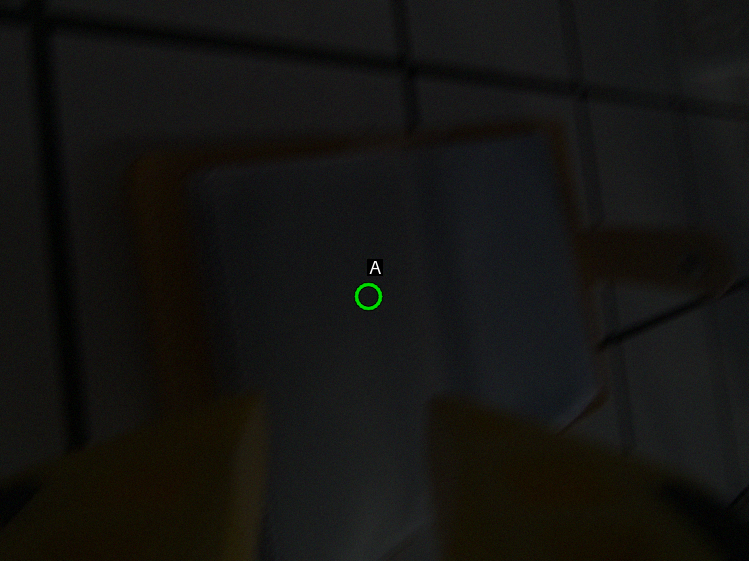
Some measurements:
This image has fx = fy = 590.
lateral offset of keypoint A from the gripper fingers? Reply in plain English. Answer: Seen from the wrist camera, keypoint A is offset from the fingertips by 0.6cm to the right.
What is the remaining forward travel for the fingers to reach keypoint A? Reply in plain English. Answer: Ignoring sideways offset, keypoint A is ahead of the fingertips along the approach axis by 4.8cm.
